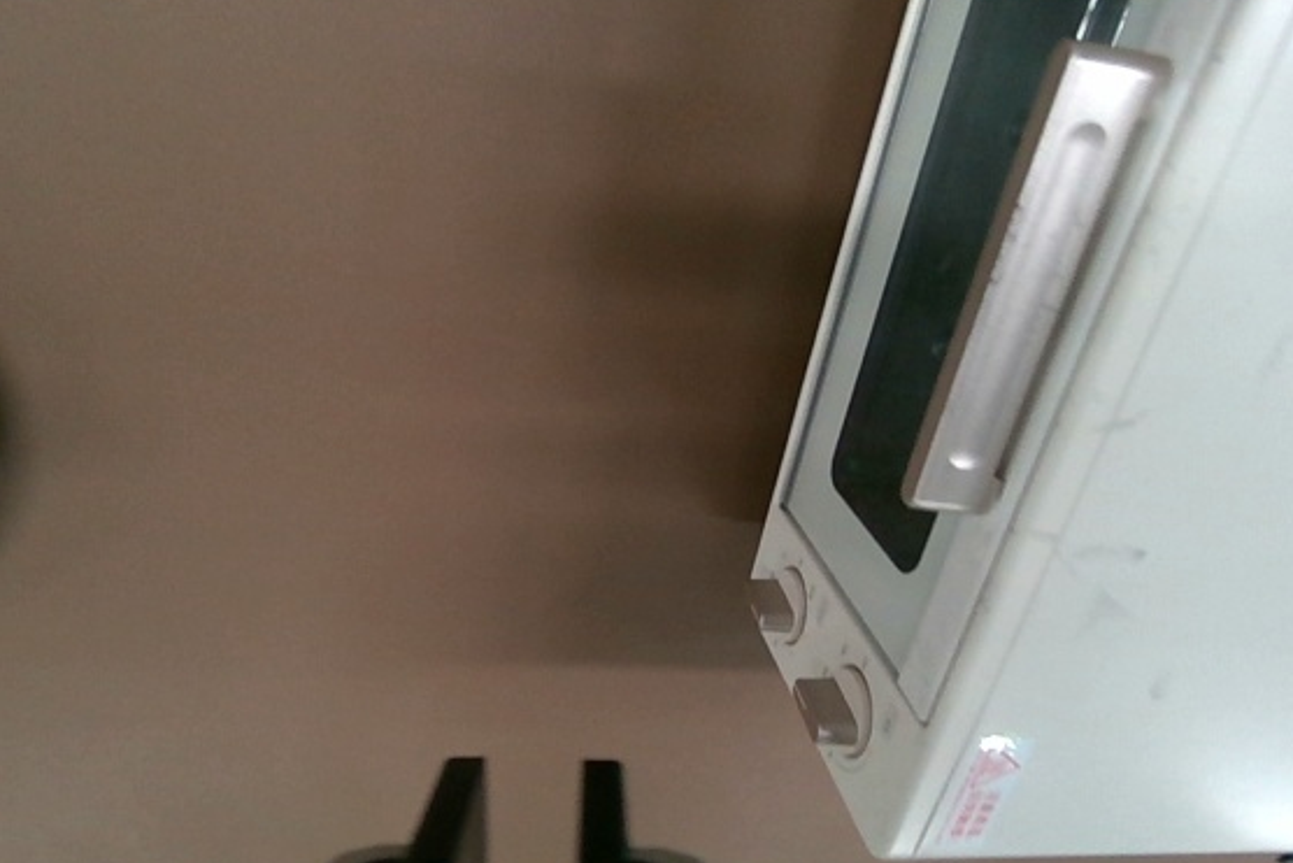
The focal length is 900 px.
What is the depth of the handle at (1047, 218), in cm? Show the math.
Real span ≈ 13.4 cm
Opposite edges: (931, 511), (1115, 49)
Apparent span = √((1115 - 931)² + (511 - 49)²) = 497 px
Distance from the camera = focal length × real span / apparent span = 900 × 13.4 / 497 = 24.3 cm
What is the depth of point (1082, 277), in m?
0.247
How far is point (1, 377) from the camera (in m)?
0.396
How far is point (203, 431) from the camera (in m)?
0.424
